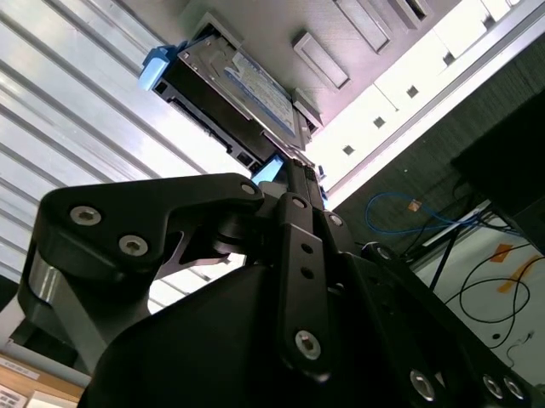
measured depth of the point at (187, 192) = 3.9 in.
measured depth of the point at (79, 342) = 2.8 in.
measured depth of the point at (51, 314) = 3.1 in.
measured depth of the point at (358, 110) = 12.7 in.
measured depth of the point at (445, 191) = 51.3 in.
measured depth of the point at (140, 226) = 3.1 in.
